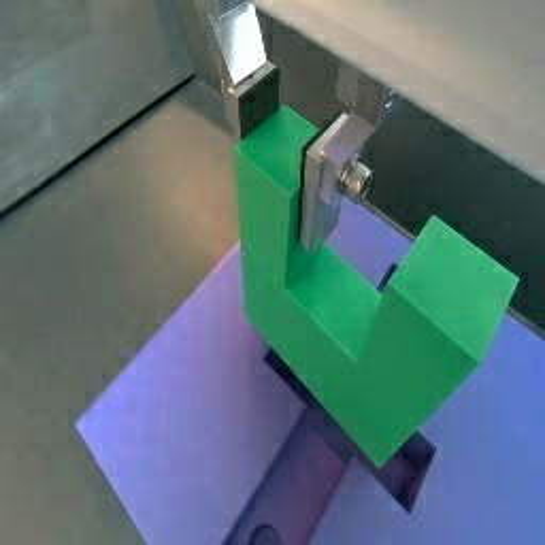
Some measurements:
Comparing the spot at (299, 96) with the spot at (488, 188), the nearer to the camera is the spot at (488, 188).
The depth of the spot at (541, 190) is 24.4 centimeters.
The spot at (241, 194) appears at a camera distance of 14.6 centimeters.
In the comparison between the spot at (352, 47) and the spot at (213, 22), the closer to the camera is the spot at (352, 47).
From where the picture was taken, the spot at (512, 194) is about 25.8 centimeters away.
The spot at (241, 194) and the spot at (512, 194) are 23.3 centimeters apart.
